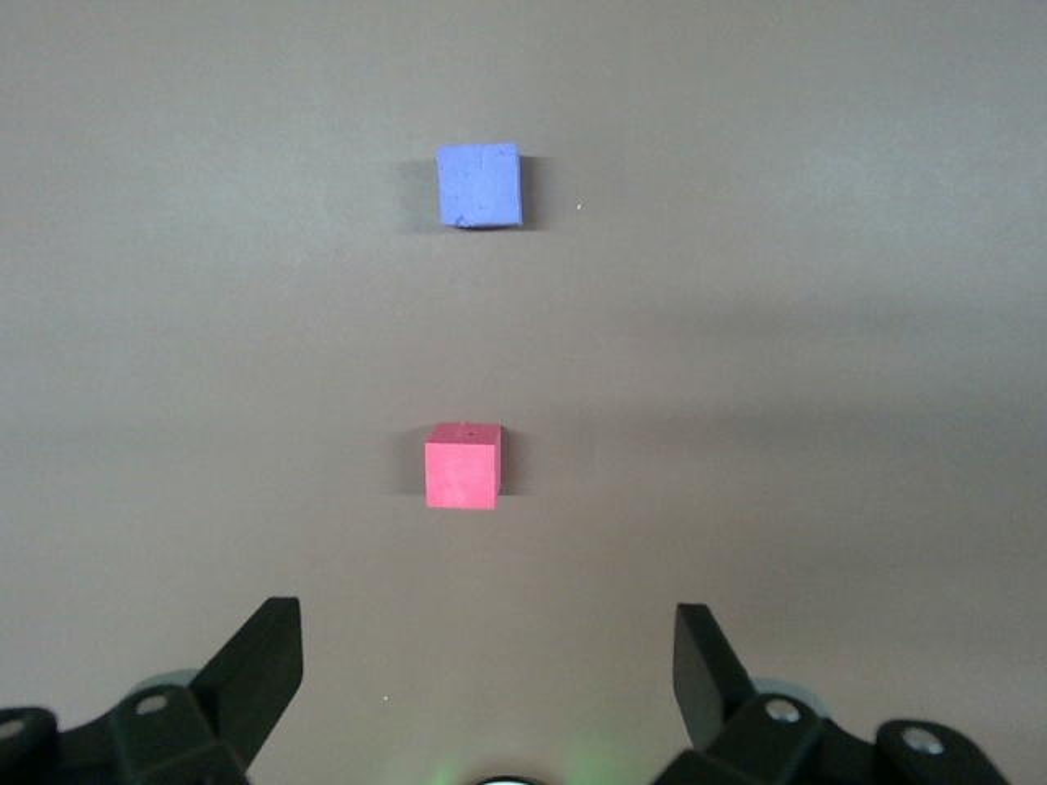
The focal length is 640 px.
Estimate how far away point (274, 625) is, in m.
0.135
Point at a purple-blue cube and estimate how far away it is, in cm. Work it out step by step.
Pixel: (478, 172)
Edges: (477, 144), (482, 226)
Size in pixels = √((482 − 477)² + (226 − 144)²) = 82 px
Physical size ≈ 6.0 cm
Distance from the camera = focal length × physical size ÷ size in pixels = 640 × 6.0 ÷ 82 = 46.8 cm
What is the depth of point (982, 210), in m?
0.533
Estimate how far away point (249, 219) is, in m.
0.555
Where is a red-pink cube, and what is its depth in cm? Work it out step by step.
Pixel: (463, 450)
Edges: (463, 424), (463, 507)
Size in pixels = 507 − 424 = 83 px
Physical size ≈ 7.5 cm
Distance from the camera = focal length × physical size ÷ size in pixels = 640 × 7.5 ÷ 83 = 57.8 cm
